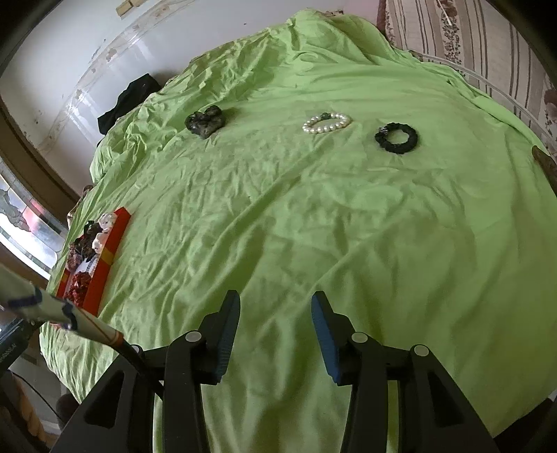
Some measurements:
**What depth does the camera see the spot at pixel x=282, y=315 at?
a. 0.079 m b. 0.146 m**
b. 0.146 m

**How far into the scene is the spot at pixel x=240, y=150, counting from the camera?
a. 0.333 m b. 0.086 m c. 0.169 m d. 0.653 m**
a. 0.333 m

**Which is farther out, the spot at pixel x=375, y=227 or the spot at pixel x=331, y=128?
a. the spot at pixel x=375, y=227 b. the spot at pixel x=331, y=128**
b. the spot at pixel x=331, y=128

